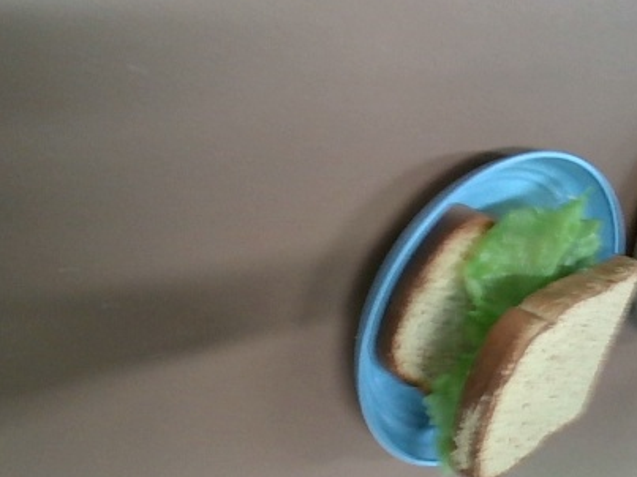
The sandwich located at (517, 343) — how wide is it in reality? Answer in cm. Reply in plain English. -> To fit around the sandwich located at (517, 343), the fingers should spread 13.2 cm.
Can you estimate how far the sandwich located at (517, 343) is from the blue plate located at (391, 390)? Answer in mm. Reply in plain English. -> The distance of the blue plate located at (391, 390) from the sandwich located at (517, 343) is about 96 mm.
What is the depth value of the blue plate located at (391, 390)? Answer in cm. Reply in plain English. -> Seen from the camera, the blue plate located at (391, 390) lies at a depth of 34.9 cm.
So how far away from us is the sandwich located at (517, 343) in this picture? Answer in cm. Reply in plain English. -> The depth of the sandwich located at (517, 343) is 28.0 cm.
